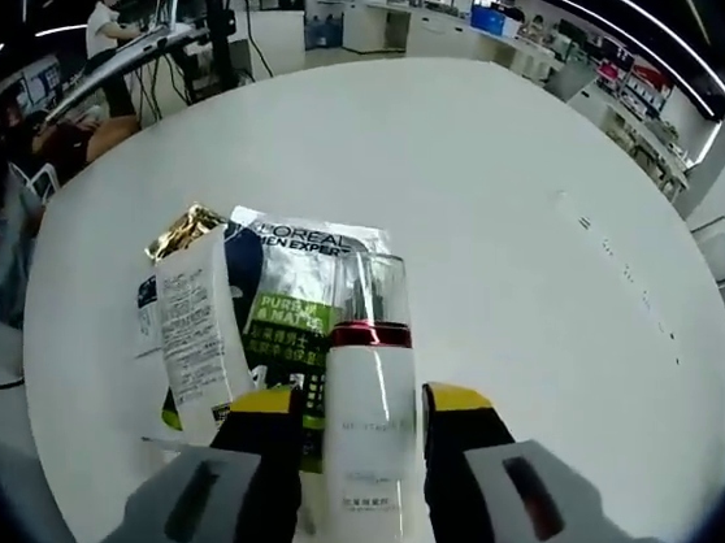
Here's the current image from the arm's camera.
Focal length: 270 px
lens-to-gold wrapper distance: 0.18 m
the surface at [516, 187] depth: 0.24 m
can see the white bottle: yes
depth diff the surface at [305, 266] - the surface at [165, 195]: -0.03 m
